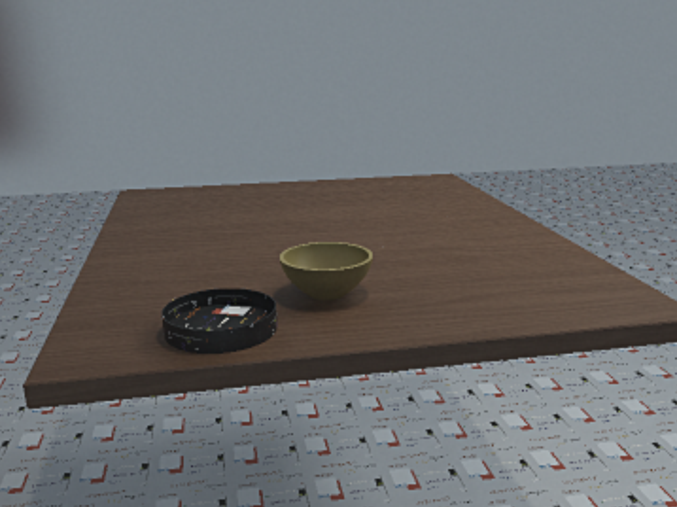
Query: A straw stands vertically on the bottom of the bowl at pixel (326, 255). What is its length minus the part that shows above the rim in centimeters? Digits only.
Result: 4.6
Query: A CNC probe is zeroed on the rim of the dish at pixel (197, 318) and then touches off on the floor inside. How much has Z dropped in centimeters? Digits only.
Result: 2.1
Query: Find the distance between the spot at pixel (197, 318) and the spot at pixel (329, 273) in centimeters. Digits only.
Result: 16.8
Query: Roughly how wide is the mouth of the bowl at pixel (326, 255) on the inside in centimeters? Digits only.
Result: 11.2
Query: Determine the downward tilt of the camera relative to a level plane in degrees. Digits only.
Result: 17
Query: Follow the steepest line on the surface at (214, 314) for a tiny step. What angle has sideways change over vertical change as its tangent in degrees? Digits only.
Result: 89
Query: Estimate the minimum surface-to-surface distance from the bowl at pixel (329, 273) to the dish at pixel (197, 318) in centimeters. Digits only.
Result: 4.5
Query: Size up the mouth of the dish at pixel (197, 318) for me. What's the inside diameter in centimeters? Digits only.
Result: 12.8
